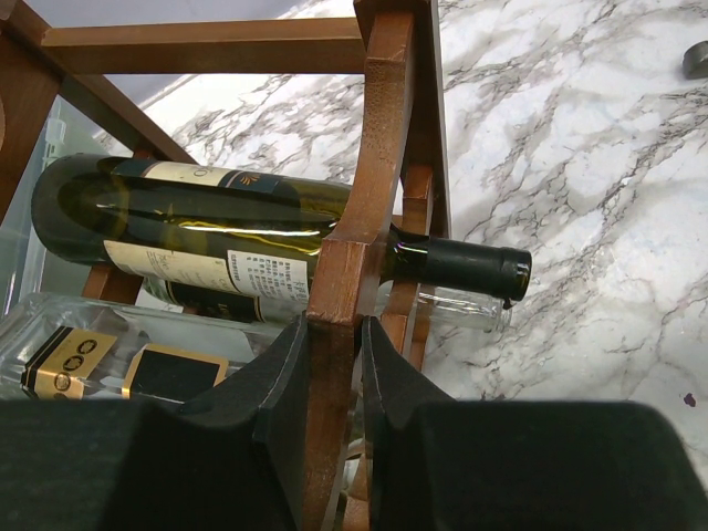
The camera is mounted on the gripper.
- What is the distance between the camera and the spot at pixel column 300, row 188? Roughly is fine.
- 10 inches.
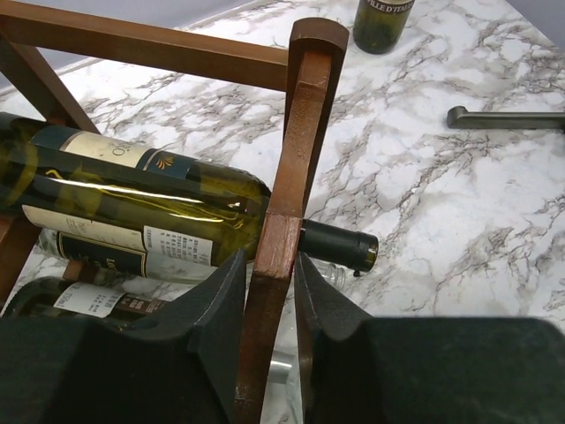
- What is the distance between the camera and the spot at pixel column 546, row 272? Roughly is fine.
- 16 inches.
